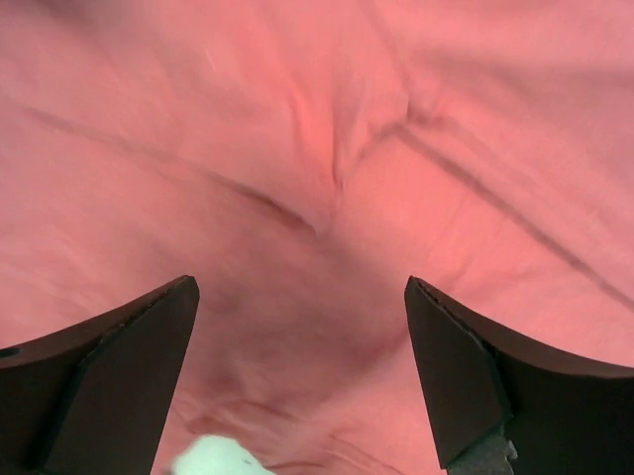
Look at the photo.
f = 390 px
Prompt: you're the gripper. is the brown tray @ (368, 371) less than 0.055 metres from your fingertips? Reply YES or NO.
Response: This photo doesn't show any brown tray.

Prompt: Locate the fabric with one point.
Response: (298, 119)

